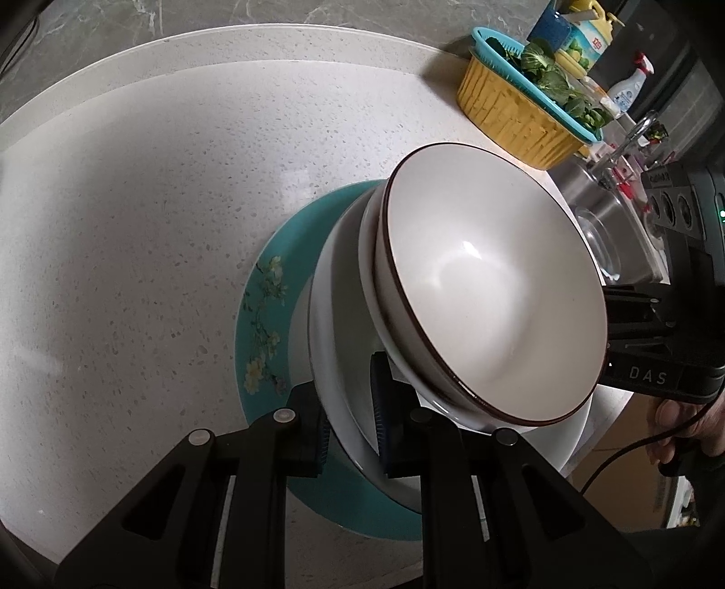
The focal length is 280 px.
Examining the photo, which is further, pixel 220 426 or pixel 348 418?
pixel 220 426

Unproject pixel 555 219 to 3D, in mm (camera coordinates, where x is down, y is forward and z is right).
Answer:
(-45, 132, 120)

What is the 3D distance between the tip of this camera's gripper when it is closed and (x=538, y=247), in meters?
0.124

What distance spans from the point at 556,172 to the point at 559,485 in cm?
77.2

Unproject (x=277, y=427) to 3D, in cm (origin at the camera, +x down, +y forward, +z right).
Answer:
(3.7, 6.9, -2.2)

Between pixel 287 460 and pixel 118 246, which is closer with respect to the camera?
pixel 287 460

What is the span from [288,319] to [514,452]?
0.109 meters

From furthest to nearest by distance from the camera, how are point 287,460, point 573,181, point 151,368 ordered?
point 573,181, point 151,368, point 287,460

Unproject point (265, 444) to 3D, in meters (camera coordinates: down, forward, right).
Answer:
(0.038, 0.062, -0.023)

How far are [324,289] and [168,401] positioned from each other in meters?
0.106

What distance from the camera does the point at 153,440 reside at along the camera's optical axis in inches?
3.98

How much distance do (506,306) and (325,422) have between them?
0.120 metres

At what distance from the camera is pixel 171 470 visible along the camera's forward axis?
48 millimetres

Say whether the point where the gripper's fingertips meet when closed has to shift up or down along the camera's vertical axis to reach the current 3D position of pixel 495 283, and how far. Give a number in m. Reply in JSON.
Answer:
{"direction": "up", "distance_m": 0.041}

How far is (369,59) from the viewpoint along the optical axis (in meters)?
0.331

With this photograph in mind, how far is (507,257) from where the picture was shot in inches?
5.76

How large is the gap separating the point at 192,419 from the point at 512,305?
18.5cm

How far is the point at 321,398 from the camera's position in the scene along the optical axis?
0.268ft

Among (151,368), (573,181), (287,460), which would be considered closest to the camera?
(287,460)

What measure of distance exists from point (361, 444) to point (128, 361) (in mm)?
134

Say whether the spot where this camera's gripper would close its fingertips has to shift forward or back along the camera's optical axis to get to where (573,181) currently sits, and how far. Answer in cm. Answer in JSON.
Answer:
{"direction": "forward", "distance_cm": 42.8}

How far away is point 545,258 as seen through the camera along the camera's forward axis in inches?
5.36

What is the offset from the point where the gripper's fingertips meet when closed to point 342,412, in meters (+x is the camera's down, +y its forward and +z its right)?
(0.001, -0.050, -0.004)

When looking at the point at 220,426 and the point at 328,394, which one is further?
the point at 220,426

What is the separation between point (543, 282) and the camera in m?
0.138

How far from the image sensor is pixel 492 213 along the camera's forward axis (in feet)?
0.454

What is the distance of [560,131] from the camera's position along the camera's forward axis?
25.2 cm
